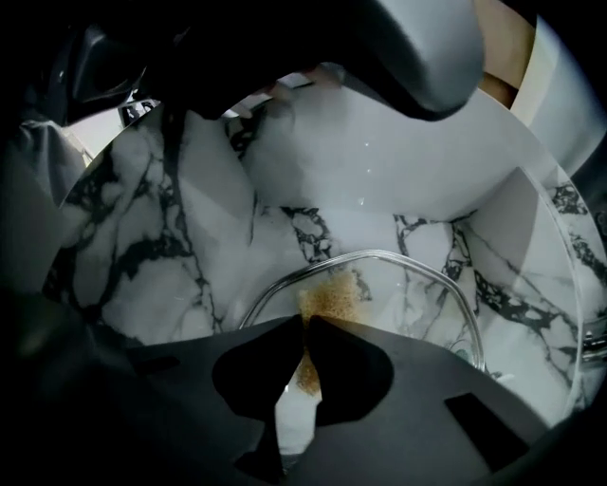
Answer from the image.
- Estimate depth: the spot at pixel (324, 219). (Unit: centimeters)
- About 18.6 cm
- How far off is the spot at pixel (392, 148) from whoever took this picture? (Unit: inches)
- About 4.1 in
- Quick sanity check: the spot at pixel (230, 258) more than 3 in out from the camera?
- Yes
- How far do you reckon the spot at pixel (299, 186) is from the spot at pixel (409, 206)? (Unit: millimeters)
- About 147 mm
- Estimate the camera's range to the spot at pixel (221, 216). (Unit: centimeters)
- About 12.1 cm
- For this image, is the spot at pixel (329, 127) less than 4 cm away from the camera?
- No
